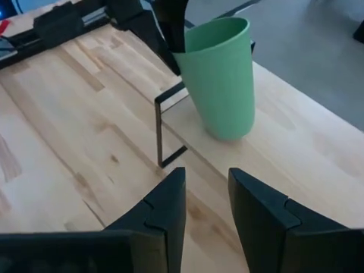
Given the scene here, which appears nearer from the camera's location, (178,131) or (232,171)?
(232,171)

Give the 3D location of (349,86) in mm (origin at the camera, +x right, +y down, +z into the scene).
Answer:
(1261, -380, 1798)

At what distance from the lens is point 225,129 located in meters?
0.295

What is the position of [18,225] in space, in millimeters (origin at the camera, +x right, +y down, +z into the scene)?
(-259, 140, 394)

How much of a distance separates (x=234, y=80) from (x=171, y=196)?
0.639 feet

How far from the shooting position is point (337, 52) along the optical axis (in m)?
2.003

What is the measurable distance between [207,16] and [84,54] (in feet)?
6.170

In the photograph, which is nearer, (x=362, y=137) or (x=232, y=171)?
(x=232, y=171)

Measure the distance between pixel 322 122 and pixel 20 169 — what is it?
0.504 meters

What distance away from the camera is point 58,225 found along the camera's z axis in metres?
0.396

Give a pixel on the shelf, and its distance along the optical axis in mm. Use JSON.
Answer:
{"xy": [312, 175], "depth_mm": 296}

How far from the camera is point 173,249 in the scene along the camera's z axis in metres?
0.063

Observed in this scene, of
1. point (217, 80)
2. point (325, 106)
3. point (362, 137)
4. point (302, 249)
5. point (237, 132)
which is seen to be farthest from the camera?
point (325, 106)

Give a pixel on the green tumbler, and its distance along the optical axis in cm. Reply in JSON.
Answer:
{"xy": [217, 76], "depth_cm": 23.9}

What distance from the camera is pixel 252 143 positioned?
318 mm

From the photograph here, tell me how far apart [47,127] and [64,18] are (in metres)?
0.372

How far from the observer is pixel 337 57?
6.476 ft

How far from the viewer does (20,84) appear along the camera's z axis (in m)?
0.562

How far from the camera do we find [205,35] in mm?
278
